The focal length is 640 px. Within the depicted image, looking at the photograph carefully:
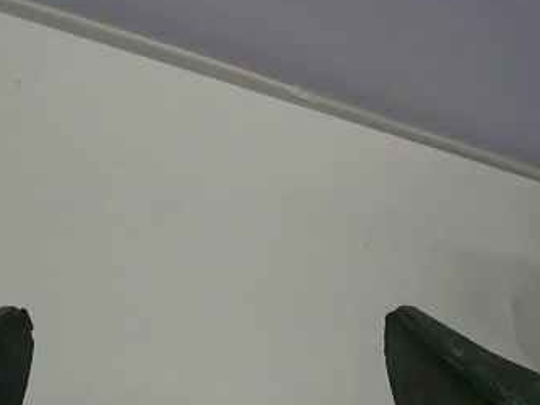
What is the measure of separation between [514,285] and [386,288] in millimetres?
195

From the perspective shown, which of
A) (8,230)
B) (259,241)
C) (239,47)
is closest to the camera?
(8,230)

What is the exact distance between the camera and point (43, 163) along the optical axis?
53.4 cm

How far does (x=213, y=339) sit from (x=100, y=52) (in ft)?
1.080

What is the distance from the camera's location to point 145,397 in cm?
44.6

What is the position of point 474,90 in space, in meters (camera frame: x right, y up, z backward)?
(0.259, 0.141, -0.836)

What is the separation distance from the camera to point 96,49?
2.154 feet

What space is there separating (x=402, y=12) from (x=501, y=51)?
0.476ft

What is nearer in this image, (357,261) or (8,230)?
(8,230)

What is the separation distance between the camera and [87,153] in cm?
56.3

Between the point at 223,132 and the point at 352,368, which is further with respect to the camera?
the point at 223,132

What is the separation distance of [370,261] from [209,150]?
197 millimetres

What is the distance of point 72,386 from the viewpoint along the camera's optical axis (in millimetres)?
426

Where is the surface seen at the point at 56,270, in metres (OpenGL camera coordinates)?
(-0.164, -0.052, -0.476)

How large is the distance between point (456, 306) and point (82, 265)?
1.279 ft

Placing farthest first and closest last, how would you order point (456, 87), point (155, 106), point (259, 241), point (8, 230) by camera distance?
point (456, 87), point (155, 106), point (259, 241), point (8, 230)

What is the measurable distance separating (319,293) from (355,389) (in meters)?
0.095

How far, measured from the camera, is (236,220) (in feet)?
1.958

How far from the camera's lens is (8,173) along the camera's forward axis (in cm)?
51.0

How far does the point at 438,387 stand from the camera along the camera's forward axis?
0.113m

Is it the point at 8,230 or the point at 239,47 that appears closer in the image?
the point at 8,230

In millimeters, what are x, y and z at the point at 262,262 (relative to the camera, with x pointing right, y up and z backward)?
(-7, -56, -580)

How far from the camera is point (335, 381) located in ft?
1.753
